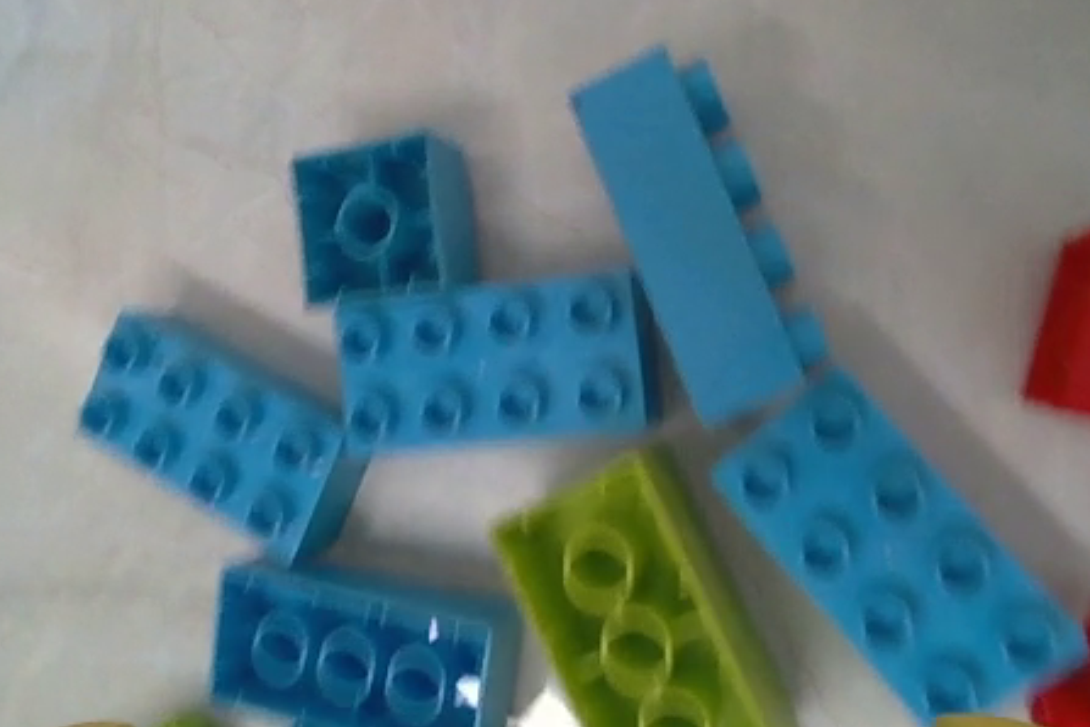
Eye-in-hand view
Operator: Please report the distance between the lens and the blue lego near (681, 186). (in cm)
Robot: It's 16.5 centimetres away.
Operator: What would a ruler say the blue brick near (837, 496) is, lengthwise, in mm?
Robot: 61 millimetres, roughly.
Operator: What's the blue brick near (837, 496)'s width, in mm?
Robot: I'd say 30 millimetres.
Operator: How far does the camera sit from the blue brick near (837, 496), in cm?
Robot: About 17.2 centimetres from the camera.
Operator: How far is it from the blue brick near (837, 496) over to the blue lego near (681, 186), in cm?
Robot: The distance is about 6.2 centimetres.
